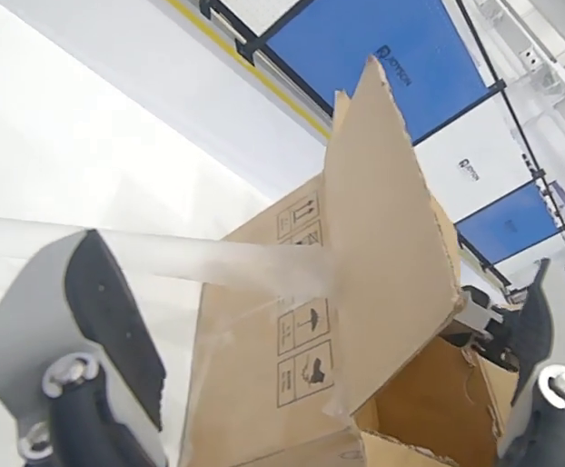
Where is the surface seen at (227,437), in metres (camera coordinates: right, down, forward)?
(-0.039, 0.145, 0.308)

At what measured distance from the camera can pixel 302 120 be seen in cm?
273.1

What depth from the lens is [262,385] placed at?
0.310m

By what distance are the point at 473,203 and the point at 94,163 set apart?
4024mm

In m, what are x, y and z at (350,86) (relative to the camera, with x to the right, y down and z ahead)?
(0.442, -0.955, 2.804)

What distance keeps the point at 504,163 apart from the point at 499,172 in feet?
0.357

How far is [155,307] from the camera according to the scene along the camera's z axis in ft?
1.294

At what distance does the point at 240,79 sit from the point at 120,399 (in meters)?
2.398

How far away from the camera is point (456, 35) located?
8.422 ft

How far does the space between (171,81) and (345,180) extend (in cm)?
166.2

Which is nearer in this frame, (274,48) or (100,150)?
(100,150)

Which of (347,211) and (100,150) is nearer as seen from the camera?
(347,211)

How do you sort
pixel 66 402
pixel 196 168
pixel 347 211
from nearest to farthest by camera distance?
pixel 66 402 < pixel 347 211 < pixel 196 168

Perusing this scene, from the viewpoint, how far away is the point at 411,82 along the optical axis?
9.215ft

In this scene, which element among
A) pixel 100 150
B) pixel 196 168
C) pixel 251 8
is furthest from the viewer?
pixel 251 8

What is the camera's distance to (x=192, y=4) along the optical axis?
7.471ft

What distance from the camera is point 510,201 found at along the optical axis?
398.5 cm

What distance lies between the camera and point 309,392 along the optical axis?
0.276 m

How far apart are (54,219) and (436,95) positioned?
9.825 feet

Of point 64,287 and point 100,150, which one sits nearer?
point 64,287

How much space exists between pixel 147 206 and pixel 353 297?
0.260 m

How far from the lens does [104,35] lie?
62.89 inches

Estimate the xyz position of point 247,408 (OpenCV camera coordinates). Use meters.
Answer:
(-0.025, 0.124, 0.308)
